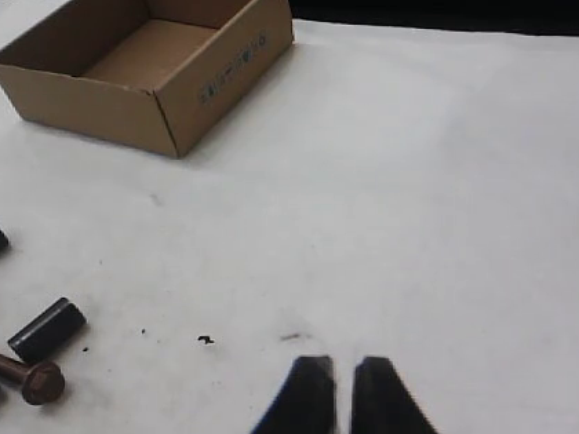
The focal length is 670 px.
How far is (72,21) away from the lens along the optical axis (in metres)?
0.535

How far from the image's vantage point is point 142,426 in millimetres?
315

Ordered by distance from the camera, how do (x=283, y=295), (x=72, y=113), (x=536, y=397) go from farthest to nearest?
1. (x=72, y=113)
2. (x=283, y=295)
3. (x=536, y=397)

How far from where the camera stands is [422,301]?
13.10 inches

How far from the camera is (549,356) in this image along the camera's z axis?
0.972 ft

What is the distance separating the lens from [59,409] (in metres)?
0.331

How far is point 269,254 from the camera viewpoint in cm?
37.8

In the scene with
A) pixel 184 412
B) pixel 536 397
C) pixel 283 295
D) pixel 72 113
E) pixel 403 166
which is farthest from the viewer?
pixel 72 113

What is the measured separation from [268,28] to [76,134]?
15.8cm

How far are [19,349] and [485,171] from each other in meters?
0.268

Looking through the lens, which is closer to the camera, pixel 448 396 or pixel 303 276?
pixel 448 396

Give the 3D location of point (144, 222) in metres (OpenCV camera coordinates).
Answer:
(-0.088, 0.003, 0.418)

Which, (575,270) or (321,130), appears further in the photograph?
(321,130)

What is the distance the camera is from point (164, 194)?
0.434 m

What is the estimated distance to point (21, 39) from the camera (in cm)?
50.3

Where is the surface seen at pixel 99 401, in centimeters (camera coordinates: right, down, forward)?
(-9.0, 8.8, 33.0)

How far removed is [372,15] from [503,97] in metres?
0.179

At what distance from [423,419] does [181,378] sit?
250 millimetres

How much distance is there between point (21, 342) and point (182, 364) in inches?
3.13

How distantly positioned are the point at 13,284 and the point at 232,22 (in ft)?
0.708

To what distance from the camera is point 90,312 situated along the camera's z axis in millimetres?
373

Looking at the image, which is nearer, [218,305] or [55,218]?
[218,305]

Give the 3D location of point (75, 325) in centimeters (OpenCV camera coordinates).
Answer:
(-11.0, 5.6, 35.7)
